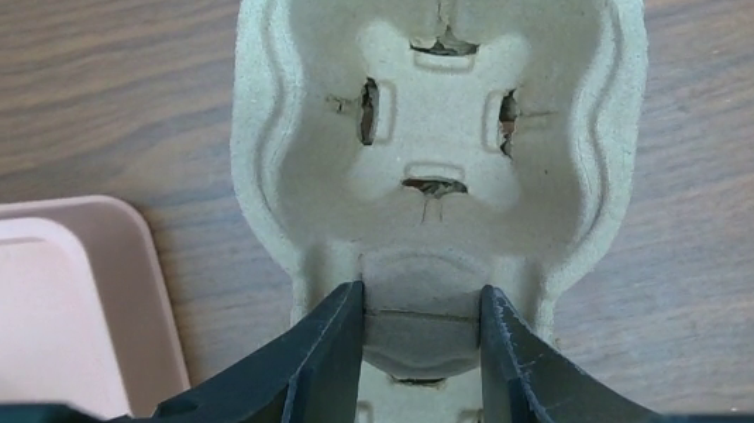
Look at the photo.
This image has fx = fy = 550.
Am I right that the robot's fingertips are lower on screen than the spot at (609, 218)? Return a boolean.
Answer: True.
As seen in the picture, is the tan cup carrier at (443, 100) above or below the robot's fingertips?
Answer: In the picture, the tan cup carrier at (443, 100) is above the robot's fingertips.
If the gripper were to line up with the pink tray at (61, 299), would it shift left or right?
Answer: Pretty sure it's left.
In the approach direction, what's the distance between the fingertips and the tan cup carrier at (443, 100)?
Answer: Approx. 6.1cm.
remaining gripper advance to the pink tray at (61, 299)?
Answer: The pink tray at (61, 299): 3.9cm.
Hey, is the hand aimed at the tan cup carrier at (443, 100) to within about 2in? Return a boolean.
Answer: true
